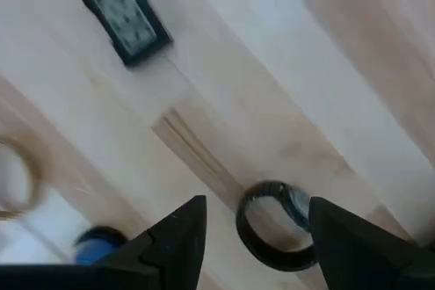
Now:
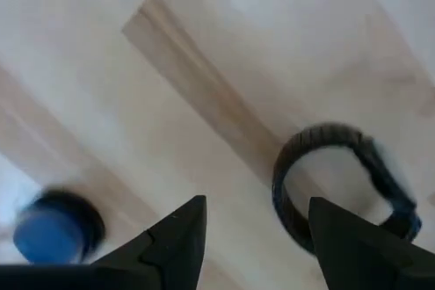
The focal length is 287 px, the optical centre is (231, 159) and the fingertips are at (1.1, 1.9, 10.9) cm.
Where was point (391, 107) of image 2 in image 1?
[315, 172]
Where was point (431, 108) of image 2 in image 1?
[340, 173]
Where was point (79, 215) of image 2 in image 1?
[116, 243]
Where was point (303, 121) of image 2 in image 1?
[261, 179]
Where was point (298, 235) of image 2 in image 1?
[260, 256]
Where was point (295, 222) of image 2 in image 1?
[255, 245]
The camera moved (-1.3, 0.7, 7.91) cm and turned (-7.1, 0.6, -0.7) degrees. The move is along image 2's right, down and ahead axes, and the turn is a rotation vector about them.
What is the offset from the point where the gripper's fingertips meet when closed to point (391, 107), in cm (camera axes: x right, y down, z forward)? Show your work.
Match in image 1: (315, 172)
Lens distortion: small
With the camera's turn undone = (315, 172) rotated by (7.1, -0.6, 0.7) degrees = (312, 137)
Parallax in x = 312 - 391 = -79 px
Pixels from centre = 312 - 231 = 81 px
Depth = (focal length * move right - pixels from centre * move ahead) / parallax = (287 * (-1.3) - 81 * 7.91) / (-79) = (-373.1 - 640.71) / (-79) = -1013.81 / (-79) = 12.8 cm
Right of the camera = (x - centre x) * depth / focal length = (391 - 231) * 12.8 / 287 = 7.1 cm
Down from the camera = (y - centre y) * depth / focal length = (107 - 159) * 12.8 / 287 = -2.3 cm
From the fingertips = (right, down, depth) - fingertips = (7.1, -2.3, 12.8) - (1.1, 1.9, 10.9) = (6.0, -4.2, 1.9) cm
Would the fingertips close on that exact spot? no
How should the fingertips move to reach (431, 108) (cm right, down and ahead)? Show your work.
Match in image 1: (340, 173)
Lens distortion: small
With the camera's turn undone = (340, 173) rotated by (7.1, -0.6, 0.7) degrees = (337, 139)
Parallax in x = 337 - 431 = -94 px
Pixels from centre = 337 - 231 = 106 px
Depth = (focal length * move right - pixels from centre * move ahead) / parallax = (287 * (-1.3) - 106 * 7.91) / (-94) = (-373.1 - 838.46) / (-94) = -1211.56 / (-94) = 12.9 cm
Right of the camera = (x - centre x) * depth / focal length = (431 - 231) * 12.9 / 287 = 9.0 cm
Down from the camera = (y - centre y) * depth / focal length = (108 - 159) * 12.9 / 287 = -2.3 cm
From the fingertips = (right, down, depth) - fingertips = (9.0, -2.3, 12.9) - (1.1, 1.9, 10.9) = (7.9, -4.2, 2.0) cm
Would the fingertips close on that exact spot? no
